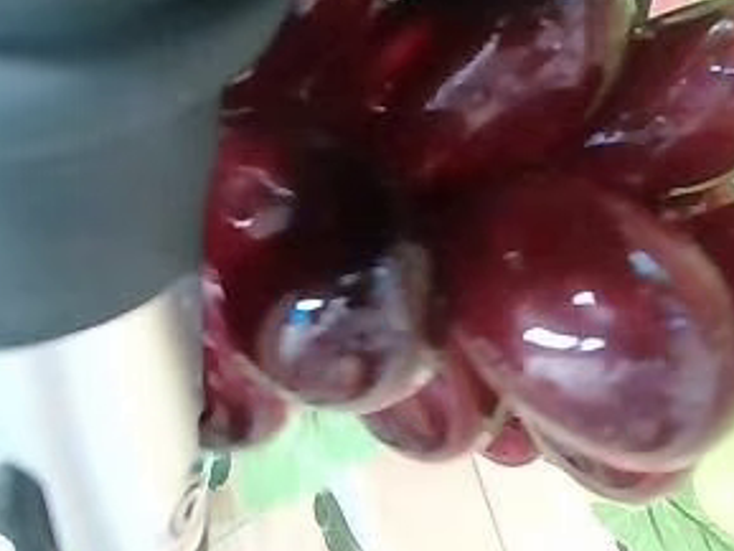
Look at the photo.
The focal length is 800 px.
What is the depth value of the spot at pixel (486, 36)? Use cm. Round it. Return JSON.
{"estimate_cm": 8}
Please report the distance between the lens and the spot at pixel (102, 539). Use cm. Round it. Return JSON.
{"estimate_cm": 8}
The spot at pixel (6, 224) closer than the spot at pixel (560, 443)? Return JSON.
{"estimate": true}
